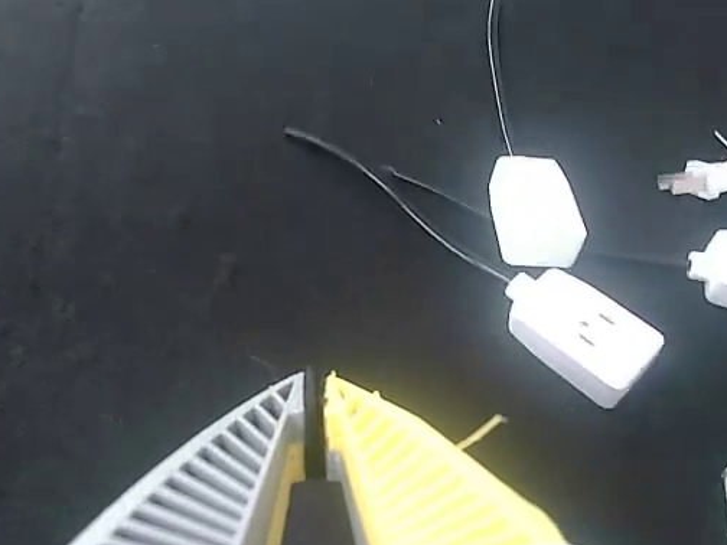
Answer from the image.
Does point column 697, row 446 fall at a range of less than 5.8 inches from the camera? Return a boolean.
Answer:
false
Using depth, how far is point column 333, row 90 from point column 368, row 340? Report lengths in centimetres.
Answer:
13.6 centimetres
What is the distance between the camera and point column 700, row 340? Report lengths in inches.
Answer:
9.7 inches
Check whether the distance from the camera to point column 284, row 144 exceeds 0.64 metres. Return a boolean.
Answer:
false
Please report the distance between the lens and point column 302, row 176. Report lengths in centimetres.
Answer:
28.8 centimetres
